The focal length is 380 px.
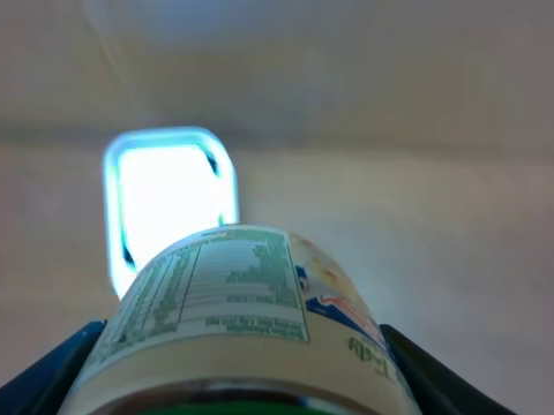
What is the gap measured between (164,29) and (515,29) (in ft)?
0.85

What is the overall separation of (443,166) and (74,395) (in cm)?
34.8

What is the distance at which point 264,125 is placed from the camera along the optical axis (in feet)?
1.09

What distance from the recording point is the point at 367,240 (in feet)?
1.07

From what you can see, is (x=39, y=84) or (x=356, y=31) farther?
(x=39, y=84)

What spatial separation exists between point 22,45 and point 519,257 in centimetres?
44.6

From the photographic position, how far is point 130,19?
0.27m

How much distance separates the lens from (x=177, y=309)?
0.07 m

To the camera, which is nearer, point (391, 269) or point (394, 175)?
point (391, 269)

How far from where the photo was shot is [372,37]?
0.935 ft

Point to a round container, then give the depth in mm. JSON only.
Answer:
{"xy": [237, 311], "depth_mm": 66}

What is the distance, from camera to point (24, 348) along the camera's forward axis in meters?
0.29

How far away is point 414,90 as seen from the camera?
30.8cm

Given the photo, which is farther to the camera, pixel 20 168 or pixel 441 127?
pixel 20 168

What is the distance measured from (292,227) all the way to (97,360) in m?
0.27

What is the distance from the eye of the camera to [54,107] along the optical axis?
0.33 metres

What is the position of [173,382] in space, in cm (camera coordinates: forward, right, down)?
(5.3, -1.5, 2.6)

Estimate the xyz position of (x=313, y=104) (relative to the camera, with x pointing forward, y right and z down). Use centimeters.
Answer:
(31.8, 3.0, -8.7)

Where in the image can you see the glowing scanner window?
[170, 197]
